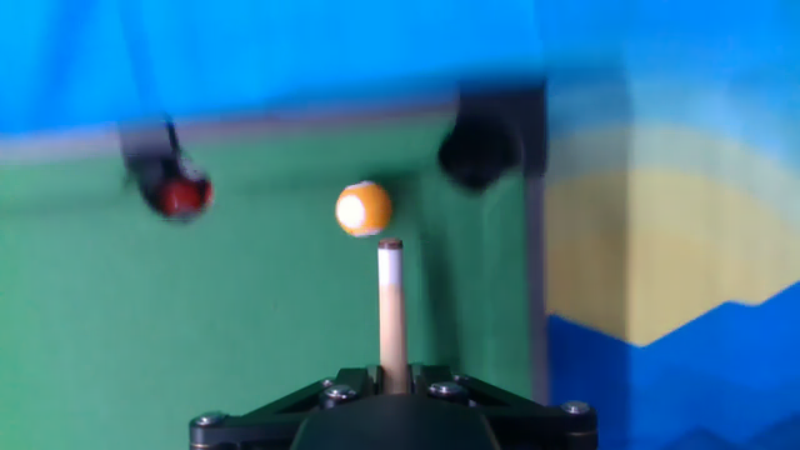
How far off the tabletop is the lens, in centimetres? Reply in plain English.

It's 27.6 cm up.

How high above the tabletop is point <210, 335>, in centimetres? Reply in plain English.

It's 0.0 cm up.

